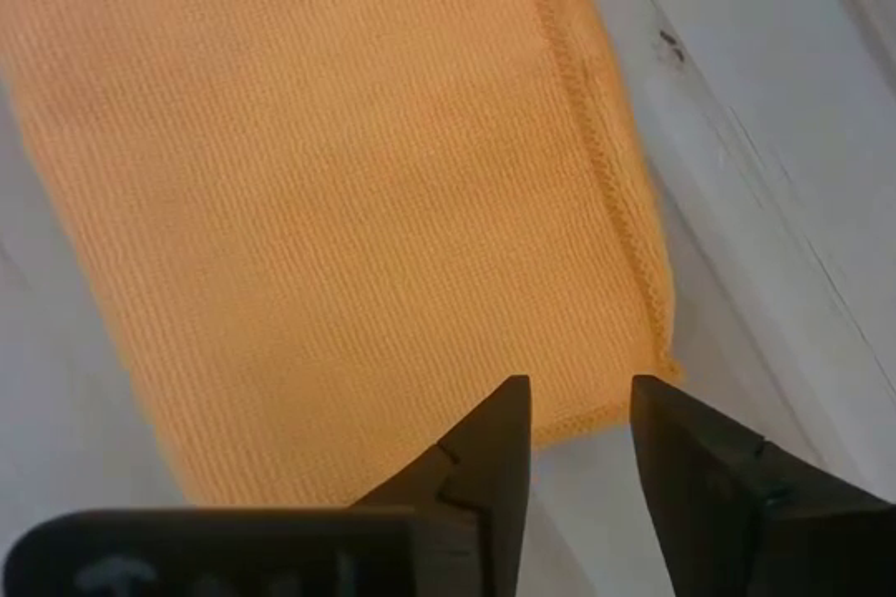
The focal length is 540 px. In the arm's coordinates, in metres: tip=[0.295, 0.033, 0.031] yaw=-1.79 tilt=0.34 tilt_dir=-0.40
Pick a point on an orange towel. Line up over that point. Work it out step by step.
Orange towel: pixel (340, 168)
Where the gripper would land: (558, 364)
Gap right in the image ~ -0.060 m
Gap up in the image ~ 0.054 m
Image right, in the arm's axes = (cos(yaw), sin(yaw)) = (cos(-1.79), sin(-1.79)) = (-0.217, -0.976)
Image up, in the arm's axes = (-sin(yaw), cos(yaw)) = (0.976, -0.217)
Move = gap right * image right + gap up * image up = -0.060 * (-0.217, -0.976) + 0.054 * (0.976, -0.217) = (0.066, 0.047) m
Target = tip + move = (0.295, 0.033) + (0.066, 0.047) = (0.361, 0.080) m
Distance to move = sqrt(0.066**2 + 0.047**2) = 0.081 m
Lined up before the move (within 0.02 m)? 0.081 >= 0.02, so no
